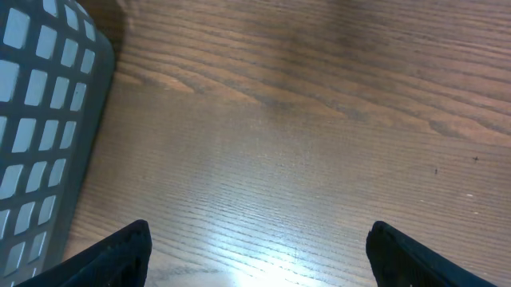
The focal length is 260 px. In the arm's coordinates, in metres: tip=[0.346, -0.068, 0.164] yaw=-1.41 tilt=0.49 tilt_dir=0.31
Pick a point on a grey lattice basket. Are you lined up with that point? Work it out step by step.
Grey lattice basket: at (56, 50)
Spot straight below the gripper: (270, 181)
Gap right in the image ≈ -0.163 m
Gap up in the image ≈ 0.108 m
Image right, in the arm's axes = (cos(yaw), sin(yaw)) = (cos(-1.41), sin(-1.41)) = (0.160, -0.987)
Image up, in the arm's axes = (-sin(yaw), cos(yaw)) = (0.987, 0.160)
Move = gap right × image right + gap up × image up = -0.163 × (0.160, -0.987) + 0.108 × (0.987, 0.160) = (0.081, 0.178) m
Target = tip + move = (0.346, -0.068) + (0.081, 0.178) = (0.427, 0.110) m
Length of the move = √(0.081² + 0.178²) = 0.196 m
Lined up (within 0.02 m)? 0.196 ≥ 0.02, so no
